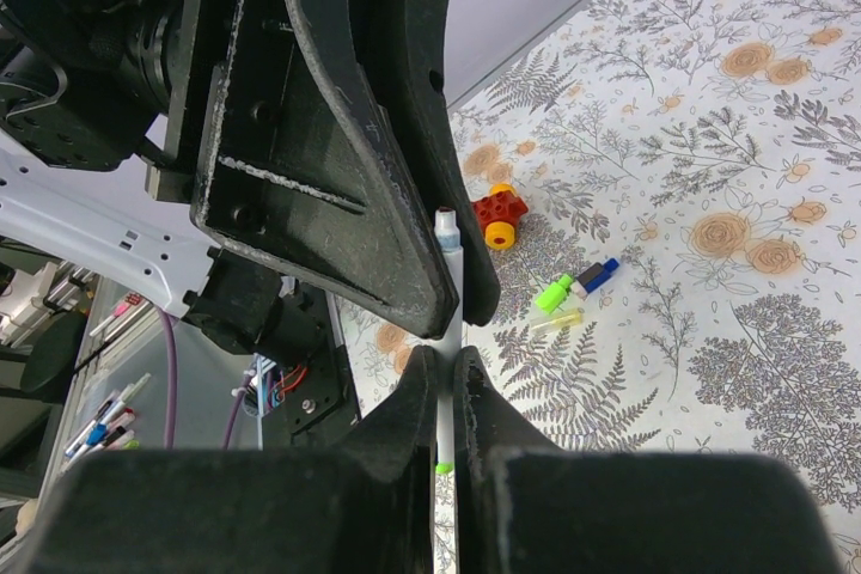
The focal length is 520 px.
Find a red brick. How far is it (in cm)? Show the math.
Location: (498, 213)
Edges: (484, 196), (517, 237)
Span in pixels = √((517 − 484)² + (237 − 196)²) = 53 px
Physical span ≈ 5.1 cm
Distance from the camera = focal length × physical span / span in pixels = 520 × 5.1 / 53 = 50.0 cm
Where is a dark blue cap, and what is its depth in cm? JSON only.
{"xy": [596, 276], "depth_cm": 40.5}
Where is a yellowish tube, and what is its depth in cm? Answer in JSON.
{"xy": [557, 318], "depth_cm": 41.8}
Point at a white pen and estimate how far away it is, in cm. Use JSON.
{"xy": [455, 258], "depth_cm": 12.8}
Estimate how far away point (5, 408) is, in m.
2.620
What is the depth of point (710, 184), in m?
0.401
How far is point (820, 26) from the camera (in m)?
0.418
